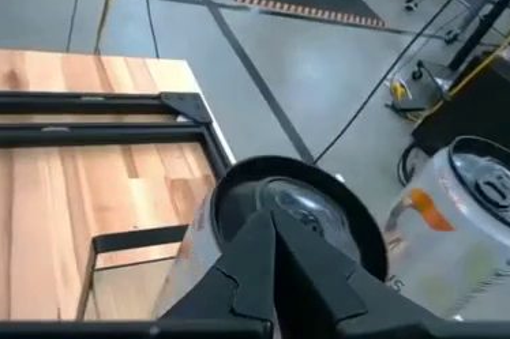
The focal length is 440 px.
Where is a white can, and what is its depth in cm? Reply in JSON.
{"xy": [477, 222], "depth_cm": 16.6}
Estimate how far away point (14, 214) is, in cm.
42.8
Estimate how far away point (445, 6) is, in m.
4.201
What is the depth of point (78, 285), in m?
0.401
